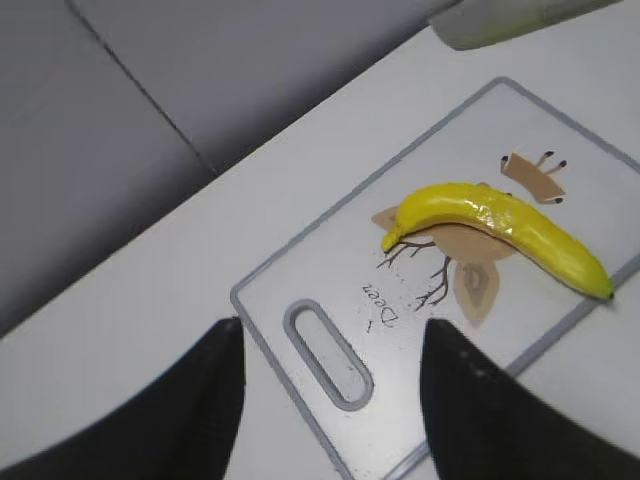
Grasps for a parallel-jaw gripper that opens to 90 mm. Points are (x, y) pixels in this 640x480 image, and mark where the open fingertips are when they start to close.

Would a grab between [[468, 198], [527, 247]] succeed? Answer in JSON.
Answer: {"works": false, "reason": "too_narrow"}

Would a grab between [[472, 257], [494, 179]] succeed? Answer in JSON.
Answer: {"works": true}

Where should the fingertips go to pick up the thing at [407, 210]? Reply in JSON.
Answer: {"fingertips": [[482, 255], [509, 189]]}

